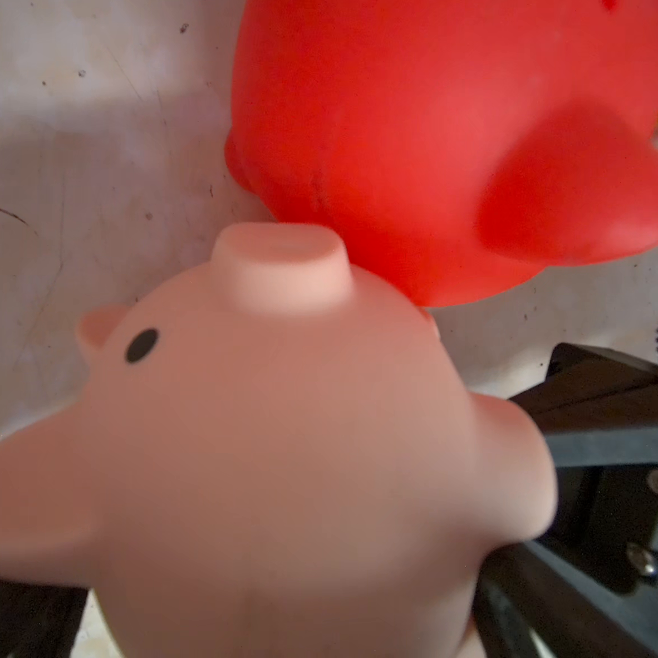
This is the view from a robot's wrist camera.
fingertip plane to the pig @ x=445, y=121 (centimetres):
2
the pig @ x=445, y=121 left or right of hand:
right
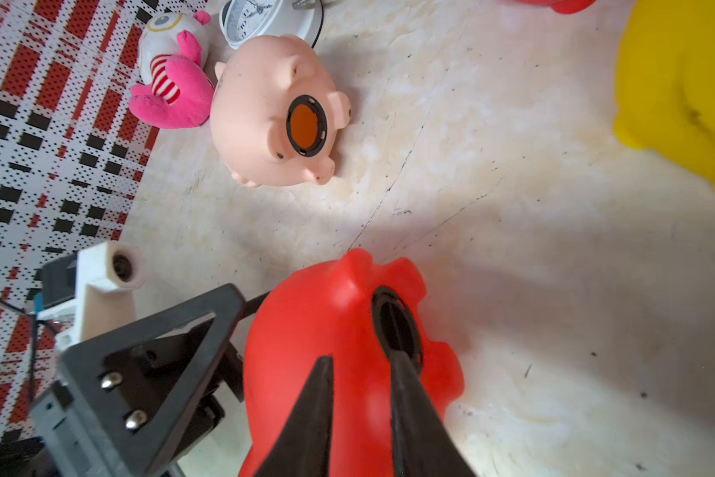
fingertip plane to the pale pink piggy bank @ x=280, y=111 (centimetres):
16
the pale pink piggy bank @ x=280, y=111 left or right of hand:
left
